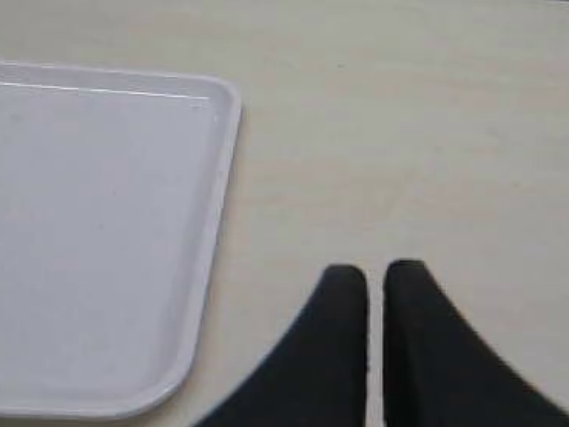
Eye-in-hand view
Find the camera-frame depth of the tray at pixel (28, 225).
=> 0.417m
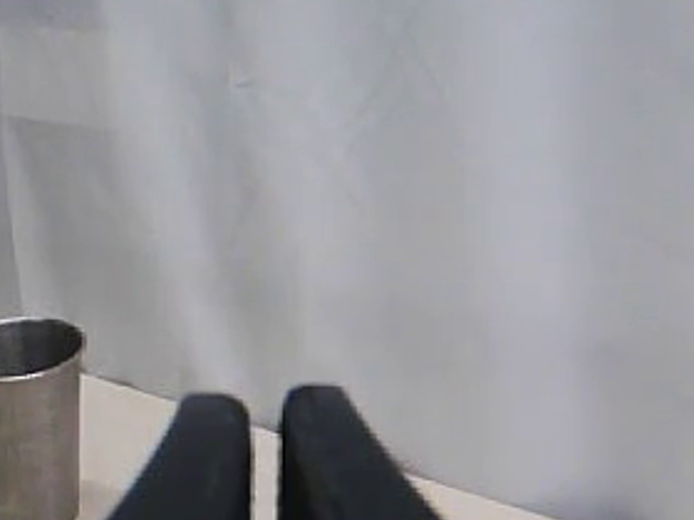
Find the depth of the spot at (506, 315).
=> 0.797m
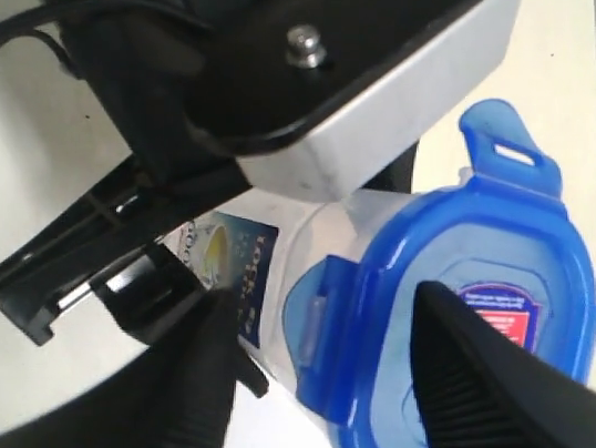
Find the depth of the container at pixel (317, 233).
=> 0.135m
